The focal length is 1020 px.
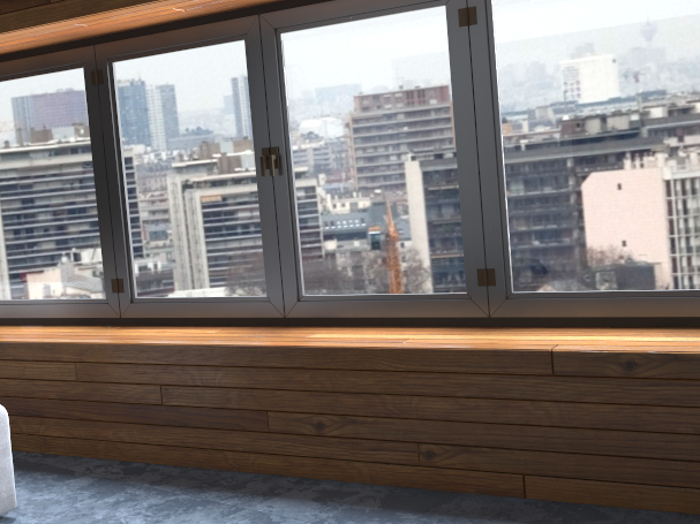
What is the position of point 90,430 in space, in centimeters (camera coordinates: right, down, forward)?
(-118, 76, 458)

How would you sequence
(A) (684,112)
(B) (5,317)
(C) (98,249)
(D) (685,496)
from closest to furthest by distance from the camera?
1. (D) (685,496)
2. (A) (684,112)
3. (C) (98,249)
4. (B) (5,317)

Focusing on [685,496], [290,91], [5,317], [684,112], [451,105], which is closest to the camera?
[685,496]

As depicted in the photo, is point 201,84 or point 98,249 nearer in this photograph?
point 201,84

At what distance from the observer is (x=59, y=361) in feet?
15.2

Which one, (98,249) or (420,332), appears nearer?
(420,332)

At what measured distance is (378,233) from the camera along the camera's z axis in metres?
4.32

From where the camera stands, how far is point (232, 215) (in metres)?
4.66

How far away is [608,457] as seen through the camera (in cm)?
348

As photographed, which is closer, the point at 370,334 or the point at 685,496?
the point at 685,496

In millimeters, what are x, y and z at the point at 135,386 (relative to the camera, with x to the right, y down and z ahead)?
(-937, 544, 4428)

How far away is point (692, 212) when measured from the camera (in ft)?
12.2

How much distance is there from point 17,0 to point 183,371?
6.00 ft

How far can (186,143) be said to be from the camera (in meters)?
4.73

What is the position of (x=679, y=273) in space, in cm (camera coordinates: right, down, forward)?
(119, 4, 377)

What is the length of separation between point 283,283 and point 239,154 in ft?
2.03

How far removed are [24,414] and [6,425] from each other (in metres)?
1.01

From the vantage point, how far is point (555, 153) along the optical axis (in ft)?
12.9

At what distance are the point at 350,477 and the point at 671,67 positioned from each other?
1927 millimetres

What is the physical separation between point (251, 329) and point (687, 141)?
198 cm

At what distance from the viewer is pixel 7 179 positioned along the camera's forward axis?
530 centimetres

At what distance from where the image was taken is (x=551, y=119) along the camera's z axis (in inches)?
154

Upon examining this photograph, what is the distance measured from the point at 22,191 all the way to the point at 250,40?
162 cm
